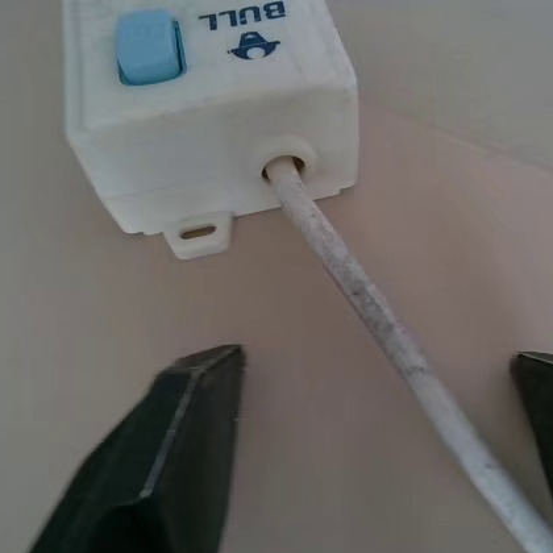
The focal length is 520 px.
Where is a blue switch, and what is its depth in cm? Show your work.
Position in the image: (149, 42)
Opposite edges: (116, 51), (180, 43)
Apparent size = √((180 - 116)² + (51 - 43)²) = 64 px
Real size ≈ 1.3 cm
Distance from the camera = focal length × real size / apparent size = 520 × 1.3 / 64 = 10.6 cm
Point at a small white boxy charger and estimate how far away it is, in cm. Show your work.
Position in the image: (190, 92)
Opposite edges: (66, 129), (357, 129)
Apparent size = 357 - 66 = 291 px
Real size ≈ 5.9 cm
Distance from the camera = focal length × real size / apparent size = 520 × 5.9 / 291 = 10.5 cm
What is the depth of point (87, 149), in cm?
10.2
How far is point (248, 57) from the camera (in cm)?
10.8
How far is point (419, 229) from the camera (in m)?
0.126
